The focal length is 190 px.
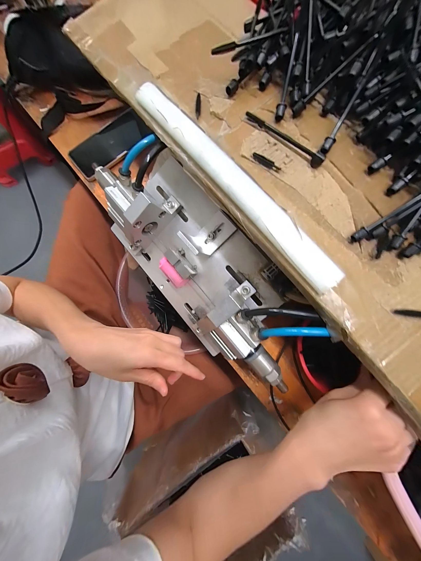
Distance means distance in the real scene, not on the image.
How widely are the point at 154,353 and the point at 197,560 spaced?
0.777 feet

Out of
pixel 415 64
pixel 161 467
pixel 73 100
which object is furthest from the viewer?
pixel 161 467

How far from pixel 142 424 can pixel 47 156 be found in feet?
5.528

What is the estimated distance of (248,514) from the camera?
0.210 m

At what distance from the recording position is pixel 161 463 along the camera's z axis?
0.589 metres

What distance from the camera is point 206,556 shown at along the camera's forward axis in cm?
21.3

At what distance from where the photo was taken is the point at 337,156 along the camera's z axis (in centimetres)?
19.5

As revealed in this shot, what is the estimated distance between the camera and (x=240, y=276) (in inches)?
10.83

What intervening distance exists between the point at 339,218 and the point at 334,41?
16.9 centimetres

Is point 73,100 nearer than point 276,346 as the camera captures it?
No

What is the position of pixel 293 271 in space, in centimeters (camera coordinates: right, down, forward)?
(7.8, -0.8, 17.9)

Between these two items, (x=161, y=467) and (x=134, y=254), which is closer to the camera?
(x=134, y=254)

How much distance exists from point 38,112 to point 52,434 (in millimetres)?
588

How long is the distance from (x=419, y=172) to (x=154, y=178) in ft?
1.034

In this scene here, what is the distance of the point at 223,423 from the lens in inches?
24.09

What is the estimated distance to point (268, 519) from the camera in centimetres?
20.7

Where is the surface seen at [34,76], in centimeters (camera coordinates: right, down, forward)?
(-35.1, -40.7, 37.7)

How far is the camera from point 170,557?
207 millimetres

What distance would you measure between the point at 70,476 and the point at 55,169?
1.759 metres

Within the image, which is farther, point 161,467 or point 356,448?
point 161,467

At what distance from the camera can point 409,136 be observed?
6.38 inches

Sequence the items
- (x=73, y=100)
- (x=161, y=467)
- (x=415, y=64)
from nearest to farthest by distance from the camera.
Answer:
(x=415, y=64) < (x=73, y=100) < (x=161, y=467)

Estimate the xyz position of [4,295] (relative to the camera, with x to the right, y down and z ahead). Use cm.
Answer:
(-29.4, 2.1, 26.9)
